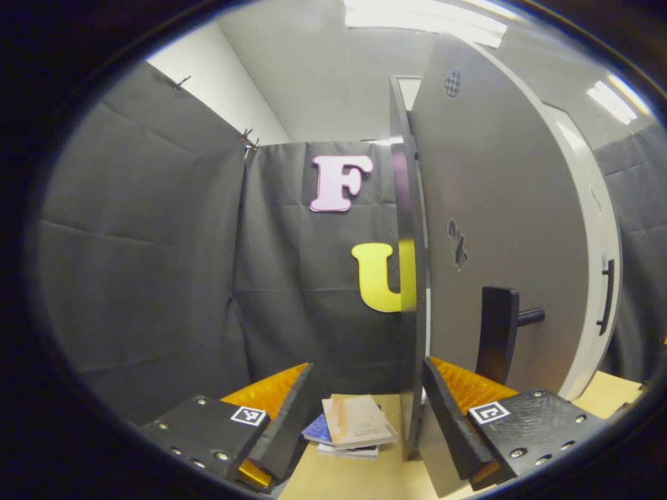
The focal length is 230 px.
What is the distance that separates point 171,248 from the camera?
1.906ft

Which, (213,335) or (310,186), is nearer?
(213,335)

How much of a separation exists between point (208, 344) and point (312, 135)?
2.666 metres

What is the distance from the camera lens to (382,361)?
32.94 inches

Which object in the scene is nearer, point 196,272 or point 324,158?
point 196,272

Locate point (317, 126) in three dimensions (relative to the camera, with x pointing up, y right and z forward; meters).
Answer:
(1.642, -0.233, 2.226)

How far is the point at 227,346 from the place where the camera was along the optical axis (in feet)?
2.417

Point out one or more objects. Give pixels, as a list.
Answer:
- wooden table [362,479]

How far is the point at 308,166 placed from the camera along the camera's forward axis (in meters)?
1.010

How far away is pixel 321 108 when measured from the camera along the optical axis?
1.914 metres

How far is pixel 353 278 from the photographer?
35.73 inches

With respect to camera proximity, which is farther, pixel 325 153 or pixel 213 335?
pixel 325 153

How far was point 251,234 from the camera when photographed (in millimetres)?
932

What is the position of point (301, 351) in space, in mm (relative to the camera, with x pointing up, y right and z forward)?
(-489, -150, 851)

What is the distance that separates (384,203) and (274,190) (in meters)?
0.516

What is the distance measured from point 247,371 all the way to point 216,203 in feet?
2.682

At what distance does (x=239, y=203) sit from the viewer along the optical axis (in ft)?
3.138

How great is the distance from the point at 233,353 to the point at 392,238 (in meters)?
0.880
